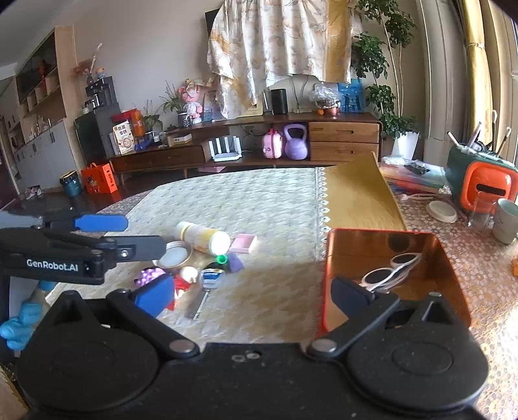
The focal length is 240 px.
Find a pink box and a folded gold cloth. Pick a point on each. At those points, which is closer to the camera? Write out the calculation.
Pink box: at (243, 242), depth ≈ 44.6 cm
Folded gold cloth: at (356, 194), depth ≈ 55.4 cm
Depths: 44.6 < 55.4
Answer: pink box
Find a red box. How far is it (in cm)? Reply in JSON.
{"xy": [363, 246], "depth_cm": 34.7}
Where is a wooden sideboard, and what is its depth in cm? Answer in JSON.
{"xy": [343, 139], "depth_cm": 152.3}
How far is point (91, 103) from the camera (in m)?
2.03
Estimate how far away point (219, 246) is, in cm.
41.2
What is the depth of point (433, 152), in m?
1.34
